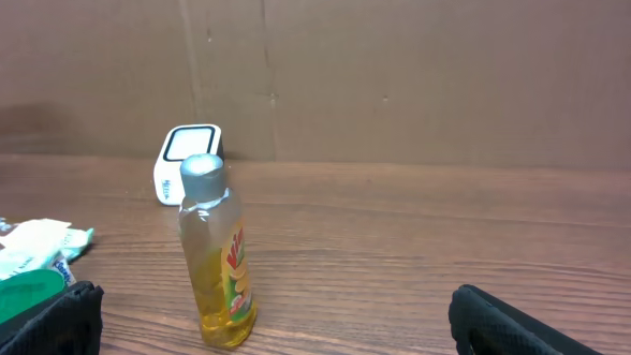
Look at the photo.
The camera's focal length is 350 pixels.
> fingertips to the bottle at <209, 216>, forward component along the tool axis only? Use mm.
141 mm.
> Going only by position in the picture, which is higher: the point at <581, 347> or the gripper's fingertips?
The gripper's fingertips.
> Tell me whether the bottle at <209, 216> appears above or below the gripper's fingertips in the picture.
Above.
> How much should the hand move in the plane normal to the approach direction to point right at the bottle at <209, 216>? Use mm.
Left by 54 mm, down by 60 mm.
